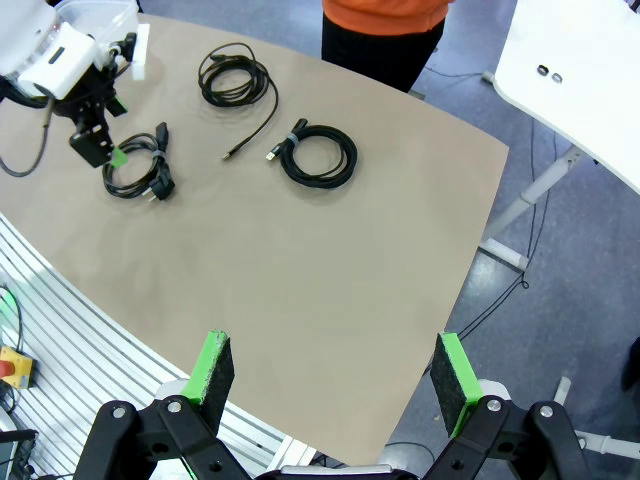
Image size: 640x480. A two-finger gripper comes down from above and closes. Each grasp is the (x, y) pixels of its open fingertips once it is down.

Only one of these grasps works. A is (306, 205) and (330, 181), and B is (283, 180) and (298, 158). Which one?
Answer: B

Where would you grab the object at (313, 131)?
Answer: [[329, 164], [356, 181]]

